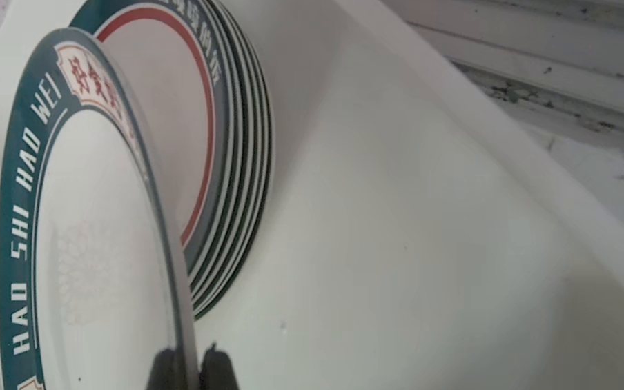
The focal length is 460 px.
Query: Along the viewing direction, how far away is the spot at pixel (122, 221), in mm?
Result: About 163mm.
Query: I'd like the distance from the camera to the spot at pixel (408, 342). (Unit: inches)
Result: Looks like 7.8in.
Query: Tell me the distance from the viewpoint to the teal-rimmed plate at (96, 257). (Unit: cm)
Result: Roughly 17.7cm.
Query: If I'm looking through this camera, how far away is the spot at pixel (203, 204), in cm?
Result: That's 20.4cm.
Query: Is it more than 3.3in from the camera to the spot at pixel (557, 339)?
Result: yes
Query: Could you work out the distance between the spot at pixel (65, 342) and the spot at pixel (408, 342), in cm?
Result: About 14.2cm apart.
